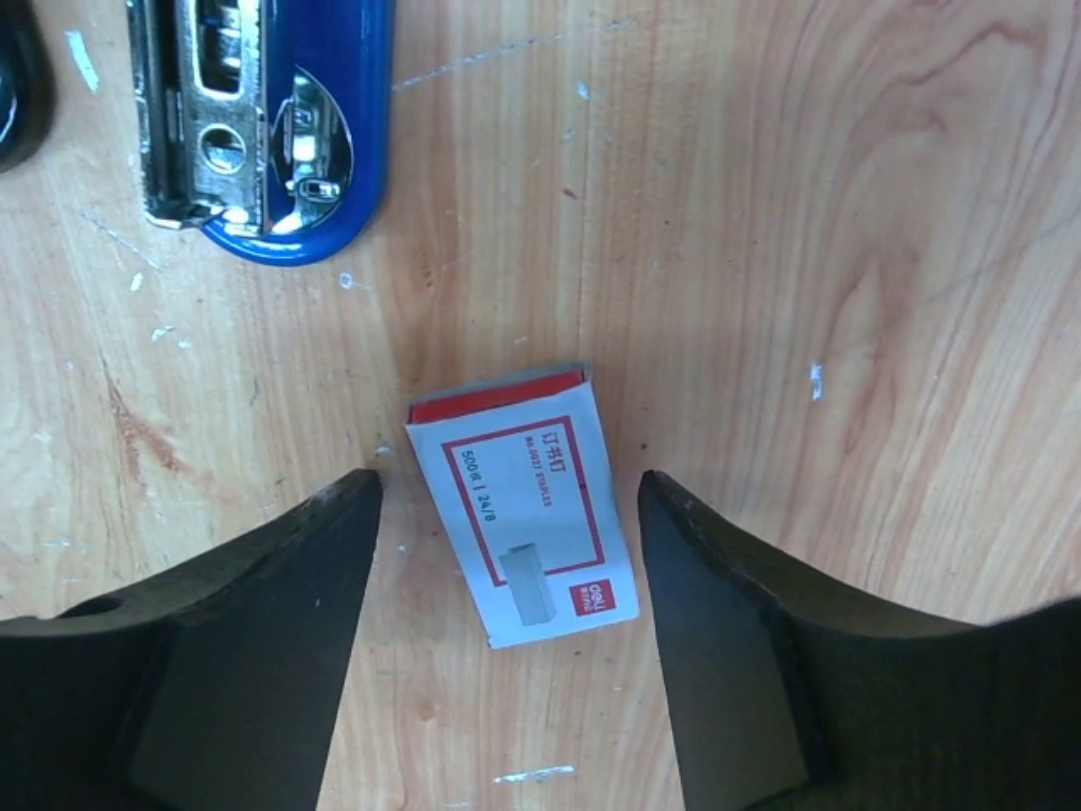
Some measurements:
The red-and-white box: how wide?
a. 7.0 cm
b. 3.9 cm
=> b. 3.9 cm
